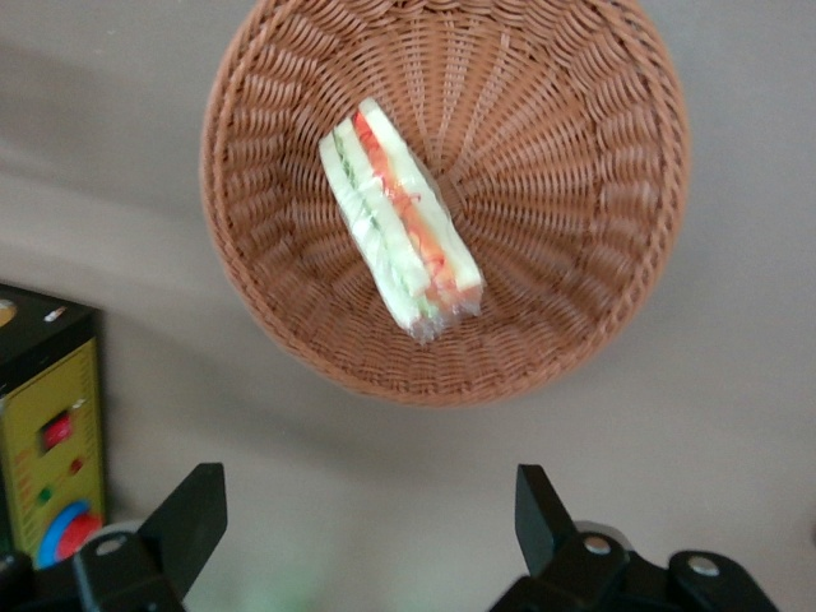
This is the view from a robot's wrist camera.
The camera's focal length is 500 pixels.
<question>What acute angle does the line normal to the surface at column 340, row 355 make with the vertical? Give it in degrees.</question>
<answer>61</answer>
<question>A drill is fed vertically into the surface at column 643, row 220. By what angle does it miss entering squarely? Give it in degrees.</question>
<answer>57</answer>
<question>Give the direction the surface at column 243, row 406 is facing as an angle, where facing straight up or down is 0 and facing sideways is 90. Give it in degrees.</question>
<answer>0</answer>
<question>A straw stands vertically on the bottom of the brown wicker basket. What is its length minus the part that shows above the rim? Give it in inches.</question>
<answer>1.8</answer>
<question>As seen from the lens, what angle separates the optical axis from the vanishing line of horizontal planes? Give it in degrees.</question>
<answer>66</answer>
